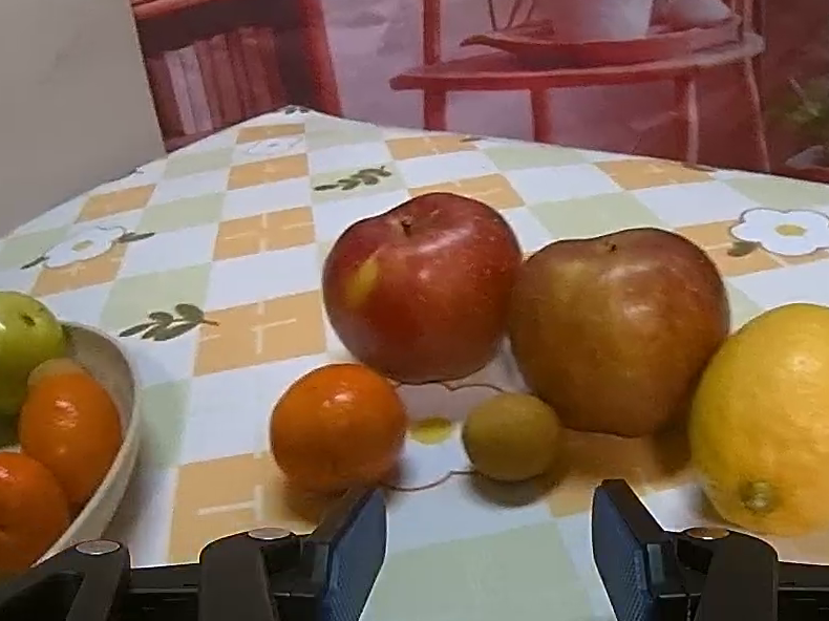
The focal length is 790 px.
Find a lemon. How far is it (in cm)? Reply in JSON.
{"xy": [794, 403], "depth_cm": 16.8}
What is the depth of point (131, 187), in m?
0.513
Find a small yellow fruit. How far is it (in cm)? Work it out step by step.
Position in the image: (509, 435)
Endpoints: (463, 437), (559, 437)
Apparent size = 559 − 463 = 96 px
Actual size ≈ 2.7 cm
Distance from the camera = focal length × actual size ÷ apparent size = 790 × 2.7 ÷ 96 = 22.2 cm
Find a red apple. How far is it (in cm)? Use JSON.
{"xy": [416, 284], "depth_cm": 23.6}
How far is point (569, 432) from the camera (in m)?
0.240
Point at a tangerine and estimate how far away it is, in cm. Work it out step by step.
Position in the image: (340, 422)
Endpoints: (270, 442), (405, 412)
Apparent size = √((405 − 270)² + (442 − 412)²) = 138 px
Actual size ≈ 4.0 cm
Distance from the camera = focal length × actual size ÷ apparent size = 790 × 4.0 ÷ 138 = 22.9 cm
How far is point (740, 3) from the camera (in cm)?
87.3
